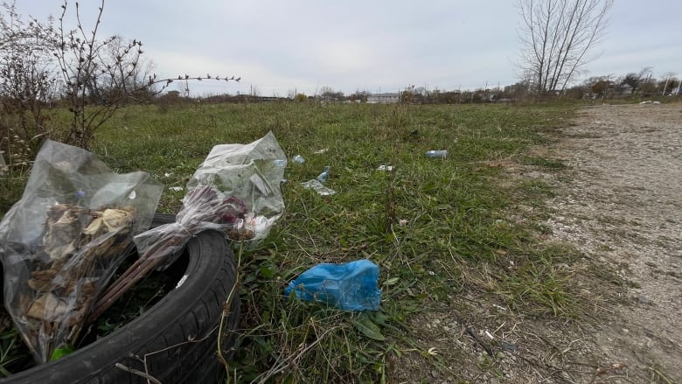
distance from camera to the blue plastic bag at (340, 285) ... 79.8 cm
